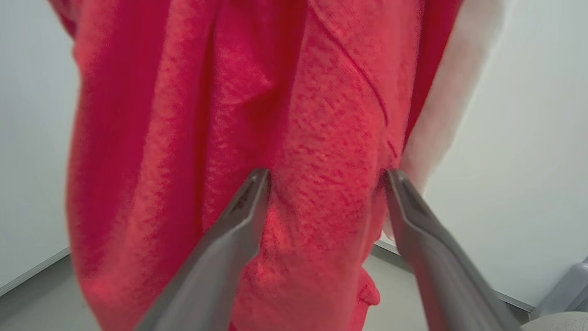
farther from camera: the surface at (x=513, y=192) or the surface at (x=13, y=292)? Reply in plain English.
I'd go with the surface at (x=13, y=292).

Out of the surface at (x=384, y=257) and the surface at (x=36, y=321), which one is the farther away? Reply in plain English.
The surface at (x=384, y=257) is further away.

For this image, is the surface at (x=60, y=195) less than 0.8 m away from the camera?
yep

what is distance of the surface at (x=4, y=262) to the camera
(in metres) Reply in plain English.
Maybe 0.515 m.

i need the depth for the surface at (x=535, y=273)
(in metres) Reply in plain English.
The surface at (x=535, y=273) sits about 0.564 m away.

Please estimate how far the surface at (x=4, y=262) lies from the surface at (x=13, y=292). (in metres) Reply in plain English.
approx 0.136 m

